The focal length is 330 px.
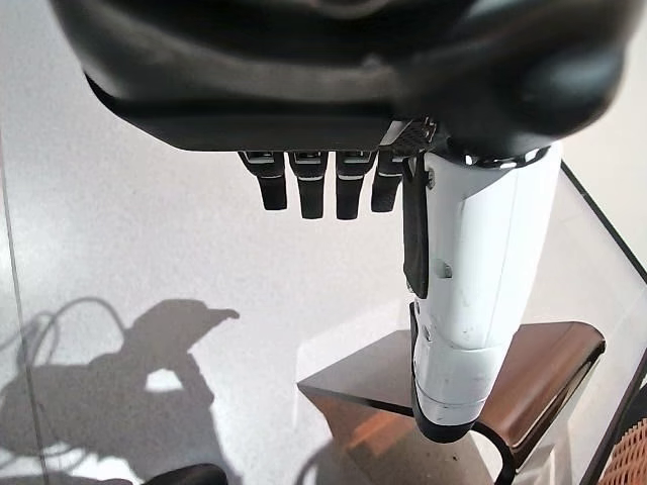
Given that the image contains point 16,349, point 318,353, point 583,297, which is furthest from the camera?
point 583,297

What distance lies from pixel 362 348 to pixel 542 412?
391 mm

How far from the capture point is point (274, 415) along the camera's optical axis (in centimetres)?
51.5

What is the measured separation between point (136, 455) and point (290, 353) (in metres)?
0.247

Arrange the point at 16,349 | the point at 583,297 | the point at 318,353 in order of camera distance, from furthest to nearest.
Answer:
the point at 583,297 > the point at 318,353 > the point at 16,349

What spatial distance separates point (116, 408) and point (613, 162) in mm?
1918

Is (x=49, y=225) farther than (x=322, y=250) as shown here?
No

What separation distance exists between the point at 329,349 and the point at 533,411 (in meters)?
0.380

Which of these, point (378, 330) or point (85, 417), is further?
point (378, 330)

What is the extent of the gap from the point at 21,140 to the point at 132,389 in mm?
424

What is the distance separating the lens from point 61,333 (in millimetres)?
434

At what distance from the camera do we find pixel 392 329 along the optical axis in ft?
2.315

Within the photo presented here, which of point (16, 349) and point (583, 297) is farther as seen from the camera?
point (583, 297)

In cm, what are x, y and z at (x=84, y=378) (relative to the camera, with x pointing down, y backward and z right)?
(18.4, -42.6, -32.5)

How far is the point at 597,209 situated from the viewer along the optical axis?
5.243 ft

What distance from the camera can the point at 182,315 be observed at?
1.680 ft

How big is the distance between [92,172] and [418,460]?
755 millimetres

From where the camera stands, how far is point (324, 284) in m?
0.668

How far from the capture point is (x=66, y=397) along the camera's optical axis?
41.0 centimetres

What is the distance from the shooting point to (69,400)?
1.345 feet

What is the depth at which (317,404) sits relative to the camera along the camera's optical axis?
0.556 meters

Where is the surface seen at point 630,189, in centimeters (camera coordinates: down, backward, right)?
(-22.0, -147.7, 134.6)

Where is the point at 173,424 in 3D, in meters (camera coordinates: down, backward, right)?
(0.257, -0.449, -0.219)
